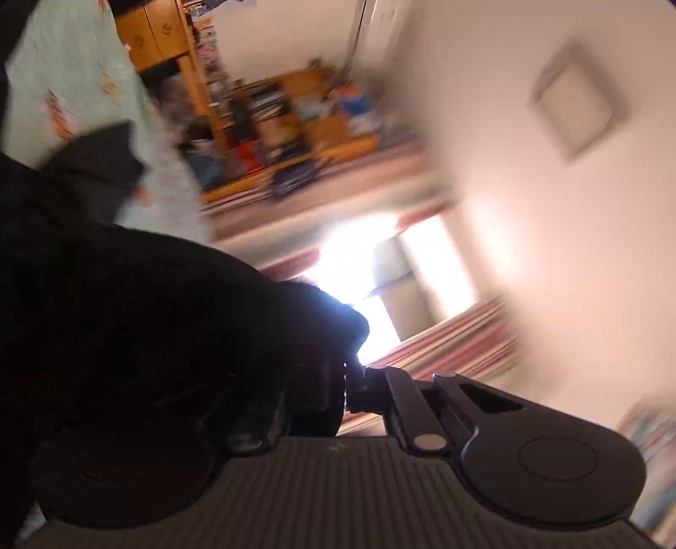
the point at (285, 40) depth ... 201 cm
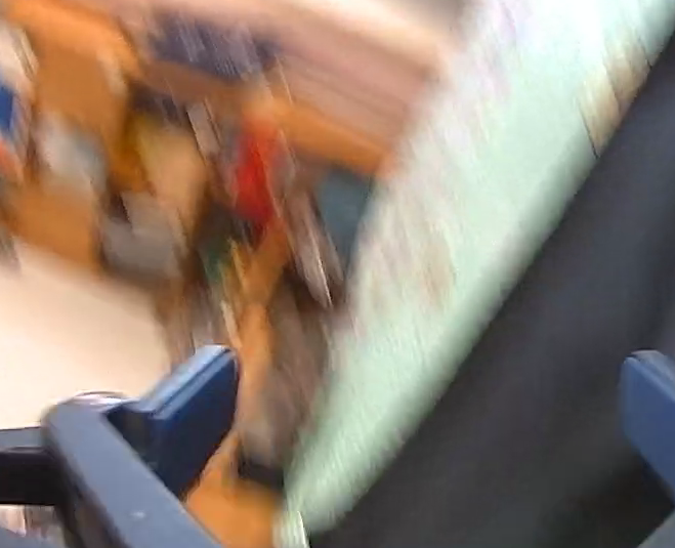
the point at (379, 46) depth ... 222 cm
